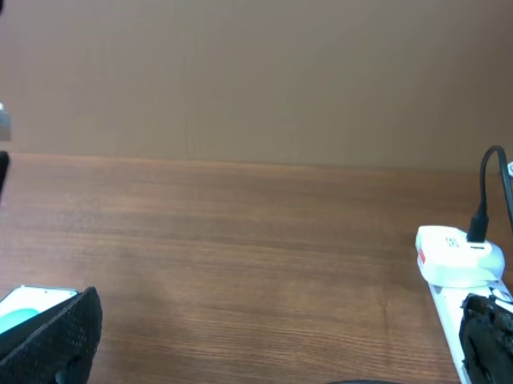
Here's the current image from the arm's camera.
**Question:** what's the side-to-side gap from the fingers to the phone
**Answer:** Left by 0.233 m

